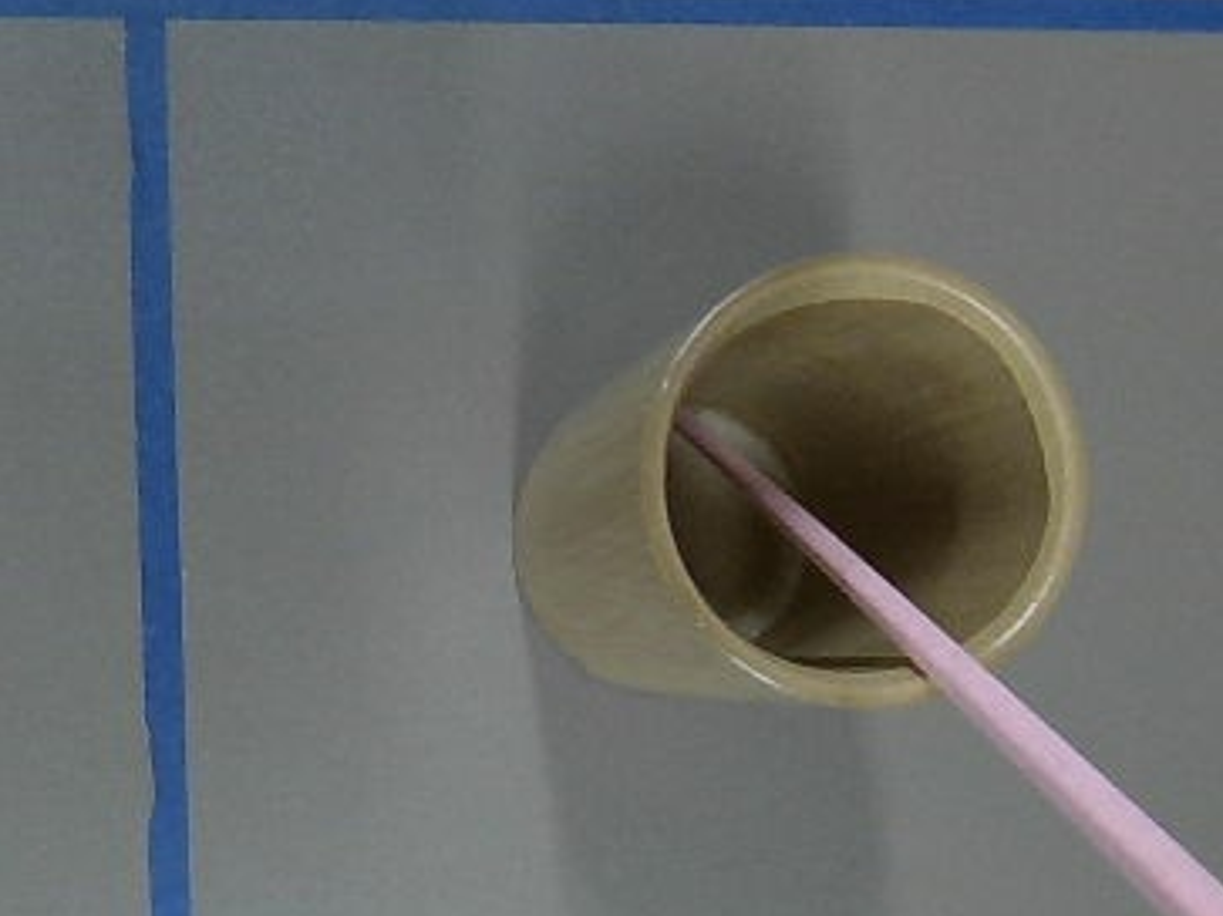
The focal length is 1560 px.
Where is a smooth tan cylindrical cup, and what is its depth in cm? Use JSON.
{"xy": [611, 540], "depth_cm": 29.9}
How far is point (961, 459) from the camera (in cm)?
31.6
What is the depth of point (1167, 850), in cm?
20.8
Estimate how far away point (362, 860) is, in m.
0.396
